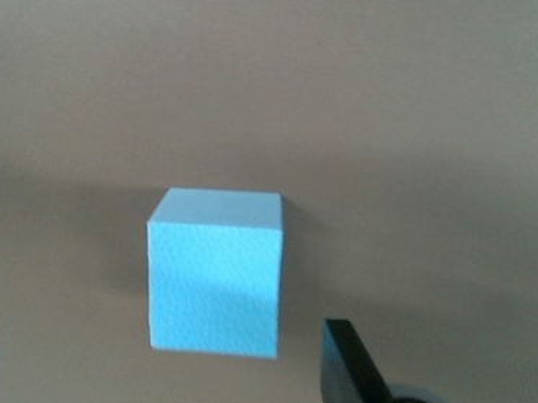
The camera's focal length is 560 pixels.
Prompt: Verify: TCP axis passes within 2 inches of the cube. Return a boolean.
Response: True

Prompt: Suppose you drive the end effector forward by 5.6 inches. Would you still come up short of the cube? Return a boolean.
Response: False

